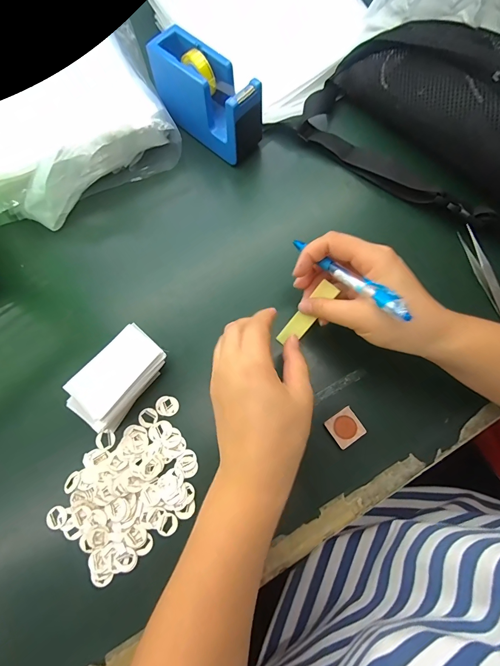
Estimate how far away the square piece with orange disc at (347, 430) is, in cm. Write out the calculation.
Endpoints: (335, 414), (355, 441)
Actual span ~ 3.2 cm
Apparent span = sqrt((355 - 335)**2 + (441 - 414)**2) = 34 px
Focal length ~ 310 px
Distance from the camera = focal length * actual span / apparent span = 310 * 3.2 / 34 = 29.2 cm
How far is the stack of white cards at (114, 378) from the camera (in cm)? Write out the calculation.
Endpoints: (152, 340), (80, 418)
Actual span ~ 9.9 cm
Apparent span = sqrt((152 - 80)**2 + (418 - 340)**2) = 106 px
Distance from the camera = focal length * actual span / apparent span = 310 * 9.9 / 106 = 29.0 cm
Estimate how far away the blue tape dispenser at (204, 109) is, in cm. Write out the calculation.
Endpoints: (146, 48), (262, 135)
Actual span ~ 16.3 cm
Apparent span = sqrt((262 - 146)**2 + (135 - 48)**2) = 145 px
Distance from the camera = focal length * actual span / apparent span = 310 * 16.3 / 145 = 34.8 cm
